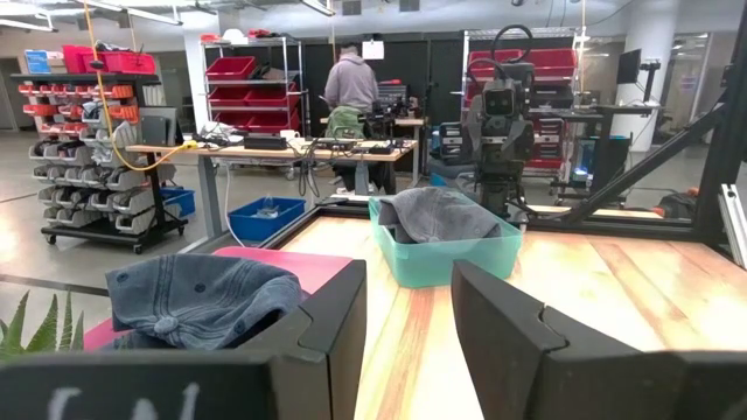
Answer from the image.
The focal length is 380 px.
Operator: Work out how far the gripper fingertips are from the teal bin at (421,261).
Robot: 40.2cm
Operator: Homework: given the wrist camera view, must the robot's hand move up or down to point directly at the blue hat at (195,301)?
Robot: down
Operator: What is the projected distance from the fingertips to the blue hat at (195,301) along the approach direction?
Robot: 20.6cm
Operator: Q: lateral offset of the blue hat at (195,301) from the end effector's fingertips.
Robot: 18.1cm to the left
